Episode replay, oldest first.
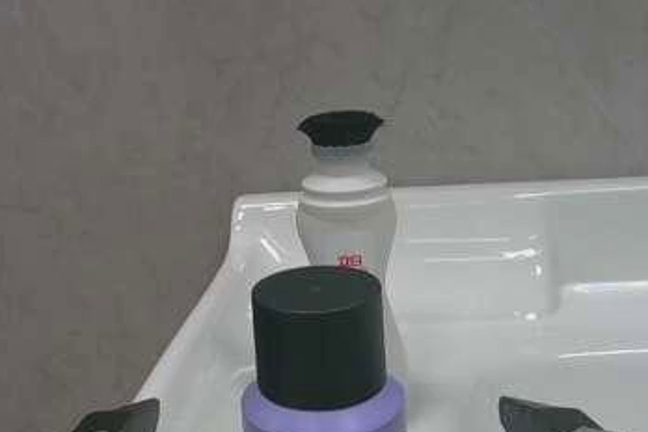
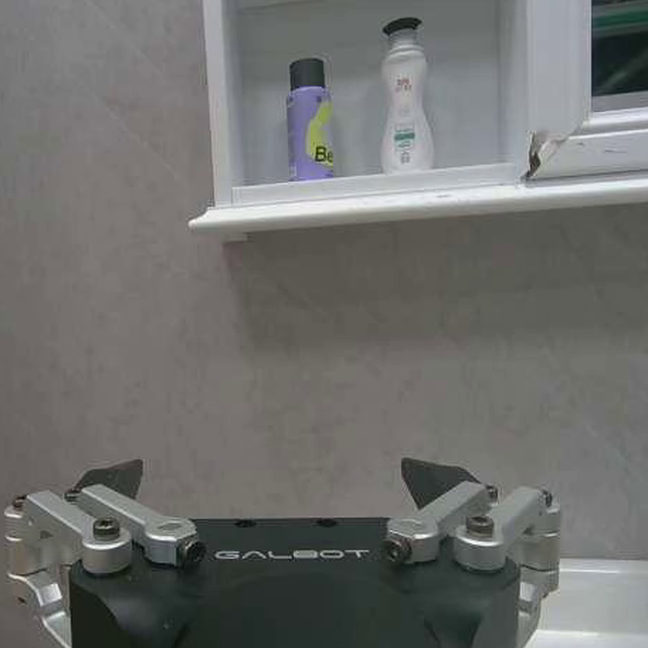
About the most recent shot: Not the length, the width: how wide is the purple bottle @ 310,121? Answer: around 4.2 cm
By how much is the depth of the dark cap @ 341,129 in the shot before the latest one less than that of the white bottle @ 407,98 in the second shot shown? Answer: 21.5 cm
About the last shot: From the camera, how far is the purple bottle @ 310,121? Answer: around 51.7 cm
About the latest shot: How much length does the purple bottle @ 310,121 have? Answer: around 11.2 cm
